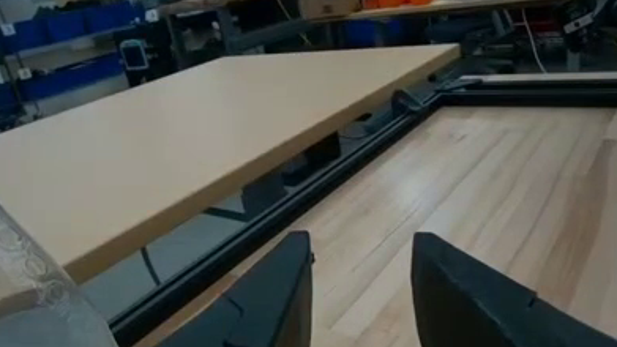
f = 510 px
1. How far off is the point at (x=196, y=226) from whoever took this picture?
Around 58.7 cm
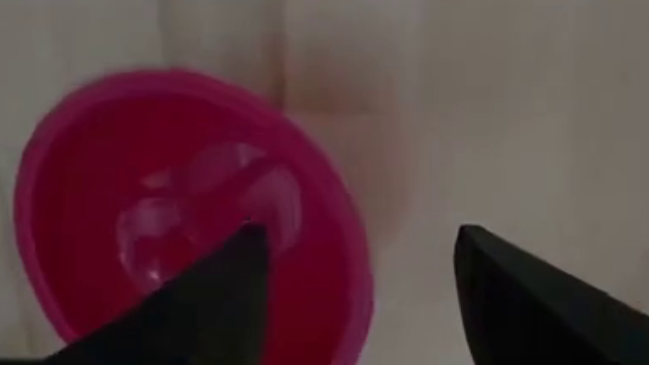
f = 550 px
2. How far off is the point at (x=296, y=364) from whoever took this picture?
Around 17.3 cm
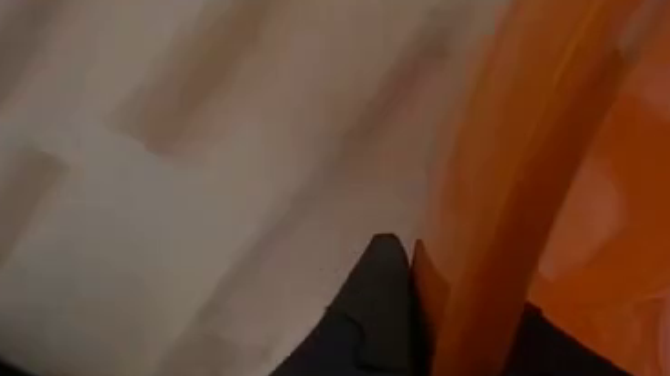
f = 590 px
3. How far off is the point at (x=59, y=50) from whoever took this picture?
Around 27.4 cm
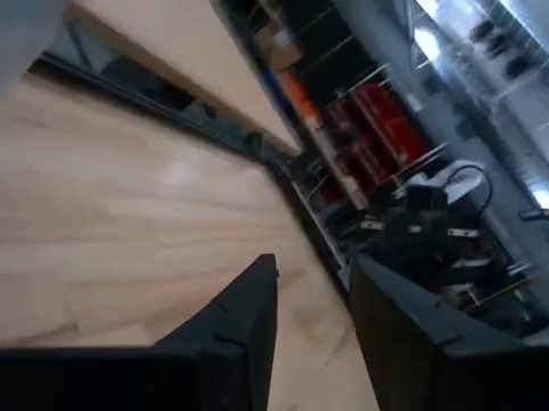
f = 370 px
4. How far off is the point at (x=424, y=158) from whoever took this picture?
Around 404.1 cm
